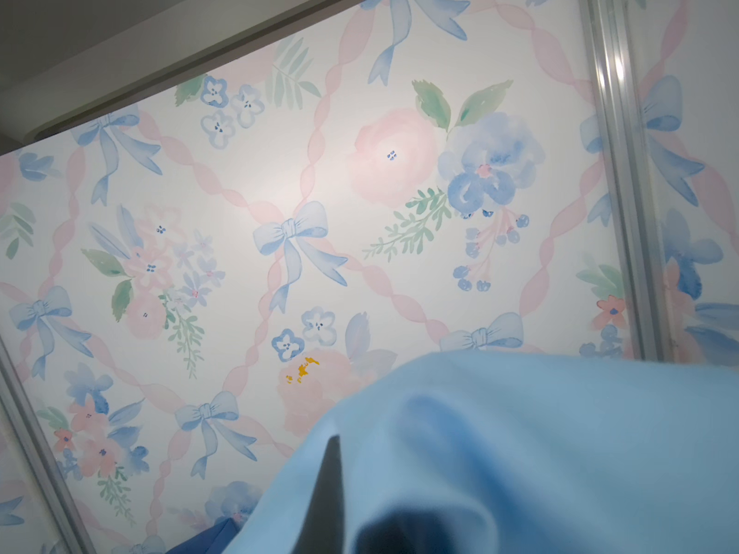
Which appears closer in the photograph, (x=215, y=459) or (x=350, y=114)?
(x=350, y=114)

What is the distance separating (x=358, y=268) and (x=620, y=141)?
424mm

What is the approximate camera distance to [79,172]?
0.560 metres

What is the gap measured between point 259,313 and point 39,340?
0.495 m

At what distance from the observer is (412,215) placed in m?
0.535

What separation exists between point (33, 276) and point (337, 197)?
2.134 ft

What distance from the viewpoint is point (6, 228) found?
1.913 feet

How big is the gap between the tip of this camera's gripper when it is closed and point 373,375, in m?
0.508

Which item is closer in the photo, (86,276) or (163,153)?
(163,153)

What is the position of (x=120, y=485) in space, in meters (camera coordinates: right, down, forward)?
(-0.557, 0.438, 0.660)

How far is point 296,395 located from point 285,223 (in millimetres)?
314

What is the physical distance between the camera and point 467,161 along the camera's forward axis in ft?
1.686

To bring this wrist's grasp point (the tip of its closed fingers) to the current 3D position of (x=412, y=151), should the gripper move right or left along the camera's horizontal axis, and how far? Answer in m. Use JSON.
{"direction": "right", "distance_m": 0.076}

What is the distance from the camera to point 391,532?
0.061 meters

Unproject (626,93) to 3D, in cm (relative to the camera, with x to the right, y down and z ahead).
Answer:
(35.1, -23.7, 45.0)

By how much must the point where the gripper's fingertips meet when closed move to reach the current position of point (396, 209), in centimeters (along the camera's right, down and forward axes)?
(5.0, -15.8, 44.1)

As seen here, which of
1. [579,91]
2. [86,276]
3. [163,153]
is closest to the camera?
[579,91]

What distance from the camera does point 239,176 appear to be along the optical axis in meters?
0.545

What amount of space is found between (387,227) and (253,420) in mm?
448

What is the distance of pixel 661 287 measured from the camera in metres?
0.484

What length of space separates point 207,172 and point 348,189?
25.9 centimetres

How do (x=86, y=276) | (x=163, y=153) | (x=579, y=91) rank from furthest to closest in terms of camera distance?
1. (x=86, y=276)
2. (x=163, y=153)
3. (x=579, y=91)

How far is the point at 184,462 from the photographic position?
2.111ft

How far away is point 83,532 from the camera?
0.676m

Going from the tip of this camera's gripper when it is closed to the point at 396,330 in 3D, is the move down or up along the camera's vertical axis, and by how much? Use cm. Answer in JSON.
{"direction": "down", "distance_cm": 4.2}

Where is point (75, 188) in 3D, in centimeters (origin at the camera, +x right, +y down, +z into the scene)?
(-57.1, -16.1, 56.6)
